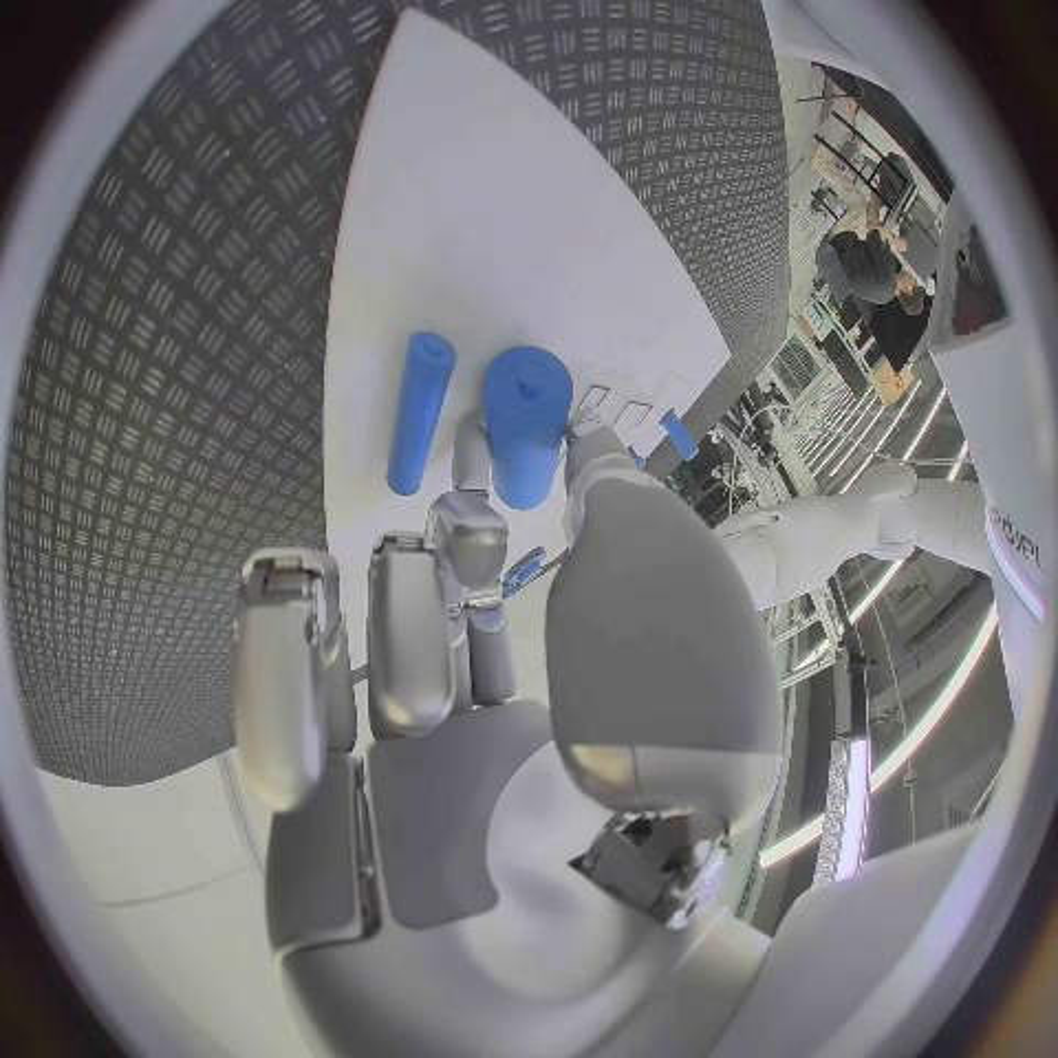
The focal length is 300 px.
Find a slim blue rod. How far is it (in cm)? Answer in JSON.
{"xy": [422, 408], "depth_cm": 8.3}
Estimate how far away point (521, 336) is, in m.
0.107
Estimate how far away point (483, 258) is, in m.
0.075
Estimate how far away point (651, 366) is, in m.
0.184
